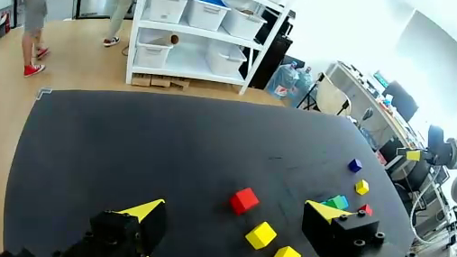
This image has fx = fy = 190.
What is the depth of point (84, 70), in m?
1.237
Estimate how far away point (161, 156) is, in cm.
30.2
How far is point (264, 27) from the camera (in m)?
1.584
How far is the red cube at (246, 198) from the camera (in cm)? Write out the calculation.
Physical size ≈ 4.0 cm
Edge pixels: (232, 207), (254, 194)
Size in pixels = sqrt((254 - 232)^2 + (207 - 194)^2) = 26 px
Distance = focal length * physical size / size in pixels = 190 * 4.0 / 26 = 29.2 cm
